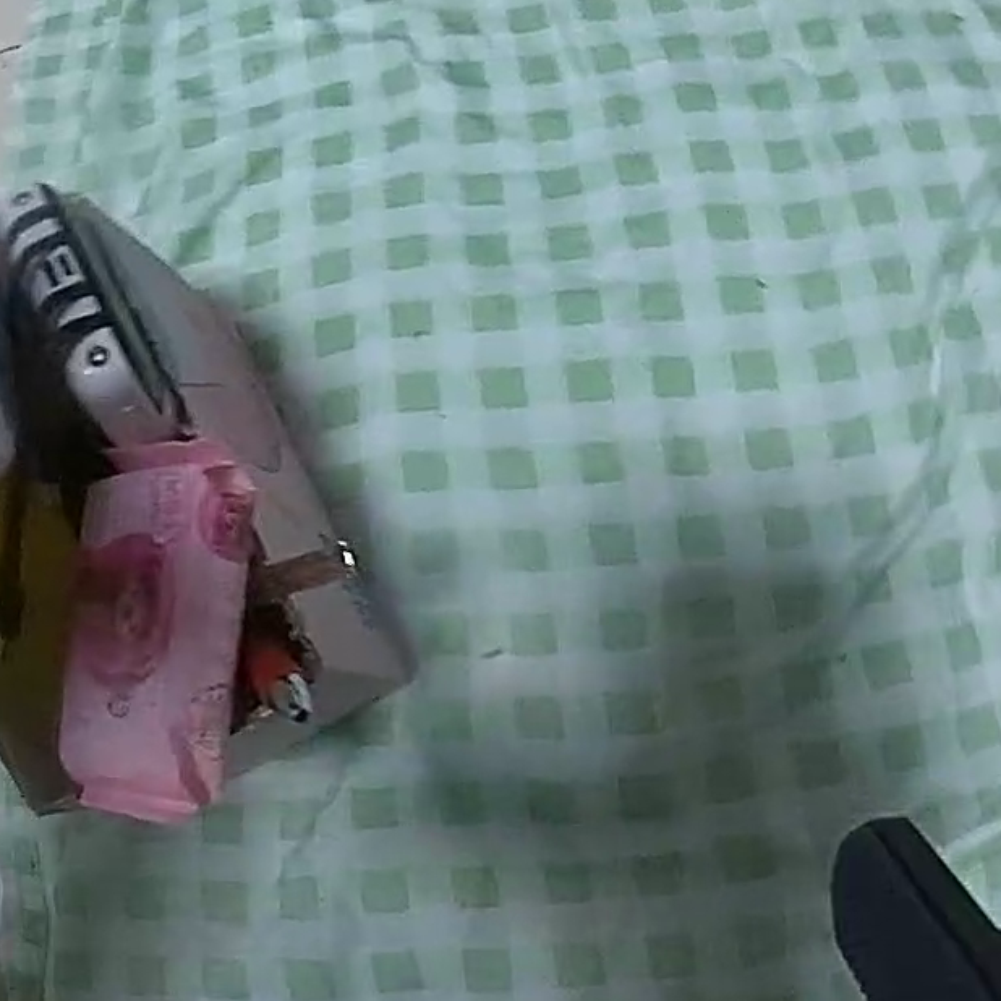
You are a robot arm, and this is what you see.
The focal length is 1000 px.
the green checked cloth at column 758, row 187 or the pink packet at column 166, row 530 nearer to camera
pink packet
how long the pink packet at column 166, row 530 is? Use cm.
8.7
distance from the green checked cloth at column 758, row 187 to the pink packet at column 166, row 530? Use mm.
237
